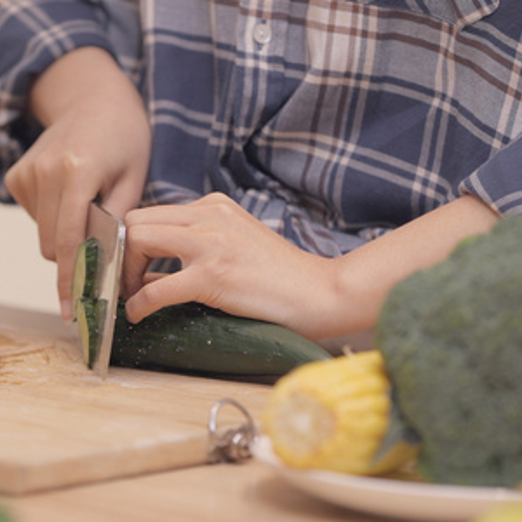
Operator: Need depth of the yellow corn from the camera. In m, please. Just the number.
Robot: 1.02
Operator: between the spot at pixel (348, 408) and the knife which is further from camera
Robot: knife
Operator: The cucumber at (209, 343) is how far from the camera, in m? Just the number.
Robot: 1.34
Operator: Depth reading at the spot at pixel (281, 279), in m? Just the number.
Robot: 1.32
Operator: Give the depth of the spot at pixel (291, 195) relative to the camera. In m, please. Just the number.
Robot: 1.51
